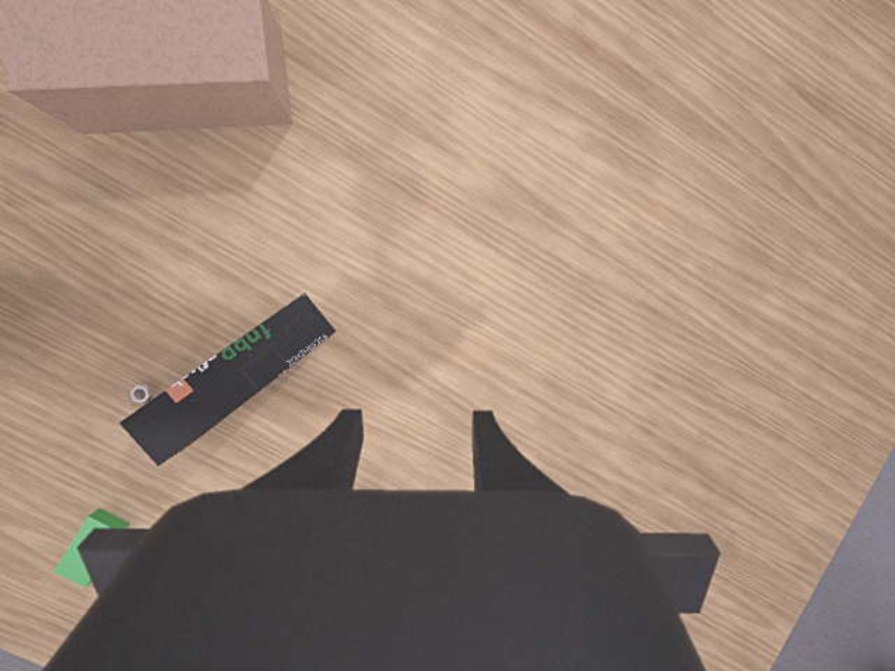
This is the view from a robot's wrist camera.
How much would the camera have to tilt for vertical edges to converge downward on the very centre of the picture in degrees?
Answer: 7°.
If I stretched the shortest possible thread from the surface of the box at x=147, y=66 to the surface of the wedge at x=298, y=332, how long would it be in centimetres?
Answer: 13 cm.
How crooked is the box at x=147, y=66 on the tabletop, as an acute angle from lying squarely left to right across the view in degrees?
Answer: 6°.
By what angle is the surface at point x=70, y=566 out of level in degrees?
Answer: 0°.
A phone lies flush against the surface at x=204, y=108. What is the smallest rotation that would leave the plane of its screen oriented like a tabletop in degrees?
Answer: 90°.
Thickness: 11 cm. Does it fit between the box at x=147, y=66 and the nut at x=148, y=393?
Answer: Yes.
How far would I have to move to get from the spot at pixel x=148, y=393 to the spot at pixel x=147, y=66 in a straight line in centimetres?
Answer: 23 cm.
